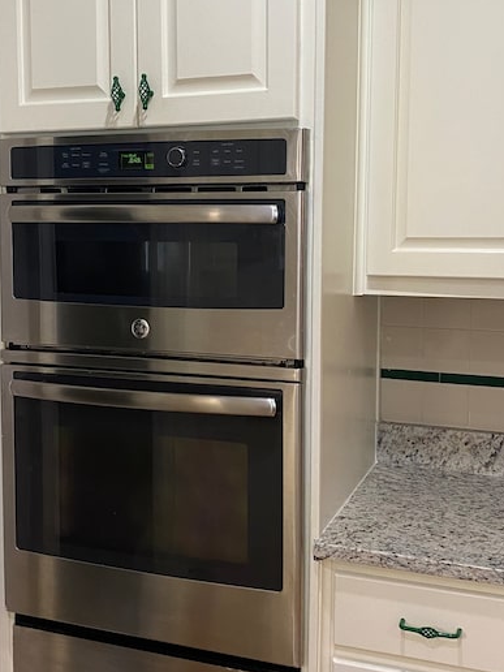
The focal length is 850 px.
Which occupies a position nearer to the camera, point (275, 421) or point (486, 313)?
point (275, 421)

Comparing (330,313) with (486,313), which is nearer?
(330,313)

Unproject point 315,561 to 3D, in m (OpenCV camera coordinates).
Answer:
(0.12, 0.44, 1.70)

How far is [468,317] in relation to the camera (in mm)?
2139

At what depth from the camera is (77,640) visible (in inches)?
74.9

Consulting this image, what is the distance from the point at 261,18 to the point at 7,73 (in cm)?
58

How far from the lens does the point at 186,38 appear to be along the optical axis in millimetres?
1648

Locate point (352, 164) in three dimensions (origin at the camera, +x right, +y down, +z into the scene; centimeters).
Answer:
(22, -37, 183)

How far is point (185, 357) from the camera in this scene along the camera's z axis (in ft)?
5.65

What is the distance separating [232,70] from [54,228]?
51cm

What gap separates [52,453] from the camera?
73.6 inches

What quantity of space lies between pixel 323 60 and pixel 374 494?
98cm

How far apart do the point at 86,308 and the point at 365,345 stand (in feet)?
2.28

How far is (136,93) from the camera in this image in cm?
170

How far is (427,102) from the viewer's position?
180cm

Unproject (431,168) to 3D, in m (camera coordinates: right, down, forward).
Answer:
(0.38, -0.36, 1.82)

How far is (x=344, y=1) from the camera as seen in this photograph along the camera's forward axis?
5.58 feet

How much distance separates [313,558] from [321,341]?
1.40ft

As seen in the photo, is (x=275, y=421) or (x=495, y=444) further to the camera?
(x=495, y=444)

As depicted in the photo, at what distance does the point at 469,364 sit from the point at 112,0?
1.21m

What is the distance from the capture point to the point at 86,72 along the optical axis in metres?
1.73
